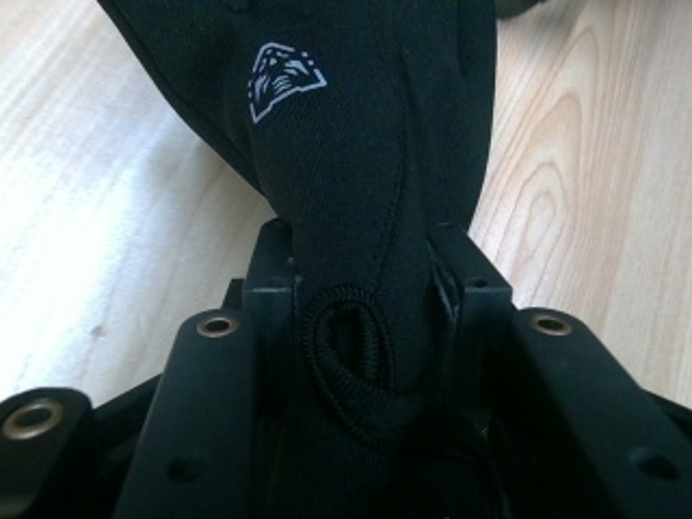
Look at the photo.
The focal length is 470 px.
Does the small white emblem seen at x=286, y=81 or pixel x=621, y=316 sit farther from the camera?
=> pixel x=621, y=316
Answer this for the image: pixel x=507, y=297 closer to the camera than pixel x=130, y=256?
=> yep
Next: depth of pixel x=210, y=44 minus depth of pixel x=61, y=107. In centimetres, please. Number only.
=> -5.5
